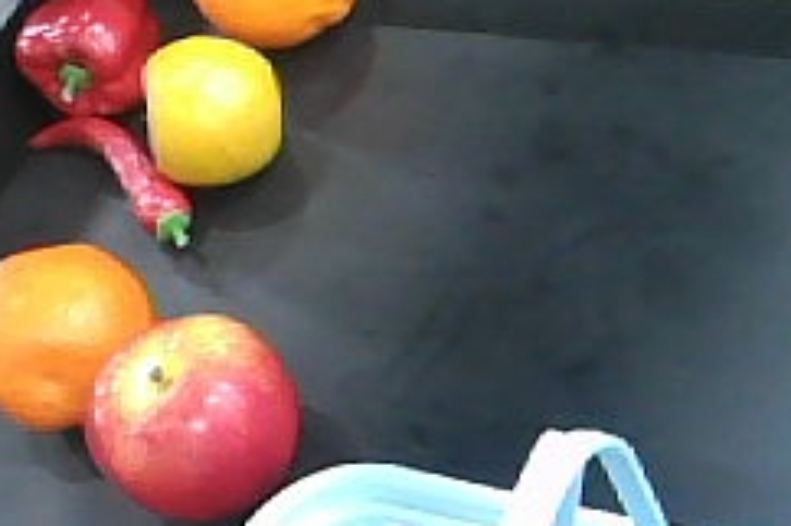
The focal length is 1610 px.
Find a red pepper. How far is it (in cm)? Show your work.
Pixel: (83, 47)
Edges: (19, 70), (162, 34)
Span in pixels = √((162 − 19)² + (70 − 34)²) = 147 px
Physical span ≈ 8.5 cm
Distance from the camera = focal length × physical span ÷ span in pixels = 1610 × 8.5 ÷ 147 = 93.1 cm
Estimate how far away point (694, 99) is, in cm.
85.9
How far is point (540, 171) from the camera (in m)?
0.862
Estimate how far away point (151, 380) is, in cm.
73.2
